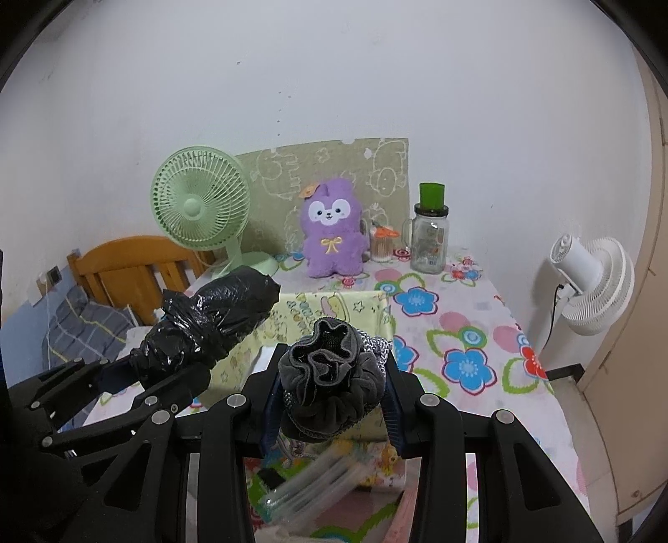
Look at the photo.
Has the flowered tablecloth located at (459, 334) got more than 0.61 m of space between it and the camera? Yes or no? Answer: No.
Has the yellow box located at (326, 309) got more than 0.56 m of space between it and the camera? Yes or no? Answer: No.
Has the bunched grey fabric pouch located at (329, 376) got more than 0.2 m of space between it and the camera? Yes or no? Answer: No.
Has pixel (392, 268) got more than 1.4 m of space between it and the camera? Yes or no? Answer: No.
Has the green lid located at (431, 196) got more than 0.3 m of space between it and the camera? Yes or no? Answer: Yes.
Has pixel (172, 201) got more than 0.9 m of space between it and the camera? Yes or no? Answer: No.
